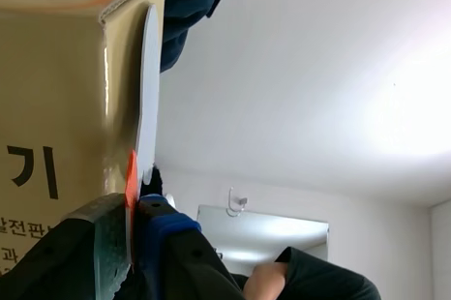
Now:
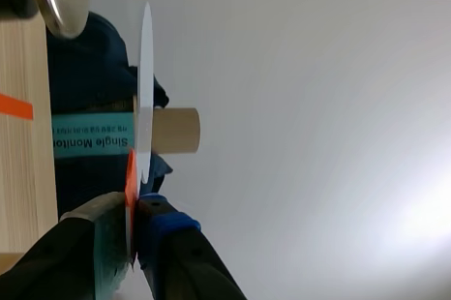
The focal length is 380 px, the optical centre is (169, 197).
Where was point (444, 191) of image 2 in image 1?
out of view
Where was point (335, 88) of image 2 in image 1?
out of view
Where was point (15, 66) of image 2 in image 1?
out of view
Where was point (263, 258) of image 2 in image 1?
[288, 117]
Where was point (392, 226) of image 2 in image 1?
[432, 104]
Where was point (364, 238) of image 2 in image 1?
[398, 112]
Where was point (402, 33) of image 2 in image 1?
out of view
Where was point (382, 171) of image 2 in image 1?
[449, 38]
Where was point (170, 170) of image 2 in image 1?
out of view
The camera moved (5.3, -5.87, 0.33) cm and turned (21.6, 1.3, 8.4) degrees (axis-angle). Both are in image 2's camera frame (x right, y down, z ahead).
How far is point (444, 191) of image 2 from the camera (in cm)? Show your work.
Match in image 1: out of view, so can't triangulate
Estimated depth: about 133.8 cm
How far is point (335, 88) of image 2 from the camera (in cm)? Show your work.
Match in image 1: out of view, so can't triangulate
Estimated depth: about 104.4 cm
